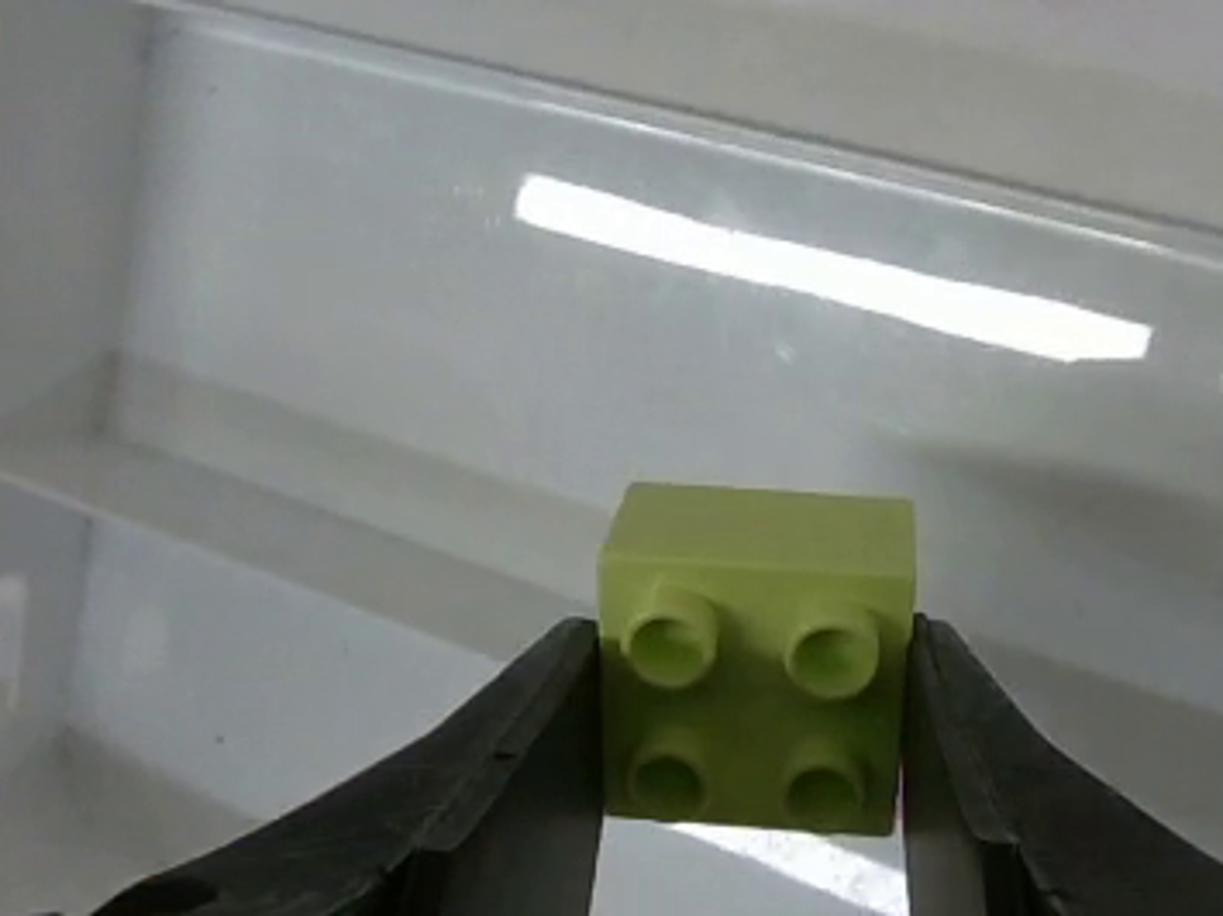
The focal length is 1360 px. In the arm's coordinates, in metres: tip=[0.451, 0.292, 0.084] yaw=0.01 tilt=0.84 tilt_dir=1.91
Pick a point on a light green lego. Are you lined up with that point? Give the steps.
Light green lego: pixel (756, 607)
Going straight down, the gripper lands at: (752, 652)
Error right in the picture: about 0.006 m
Error up in the picture: about 0.009 m
Picture right, in the arm's axes = (cos(yaw), sin(yaw)) = (cos(0.01), sin(0.01)) = (1.000, 0.010)
Picture up, in the arm's axes = (-sin(yaw), cos(yaw)) = (-0.010, 1.000)
Move = error right * picture right + error up * picture up = 0.006 * (1.000, 0.010) + 0.009 * (-0.010, 1.000) = (0.006, 0.009) m
Goal = tip + move = (0.451, 0.292) + (0.006, 0.009) = (0.457, 0.301) m
Distance to move = sqrt(0.006^2 + 0.009^2) = 0.011 m
Lined up (within 0.02 m)? 0.011 < 0.02, so yes
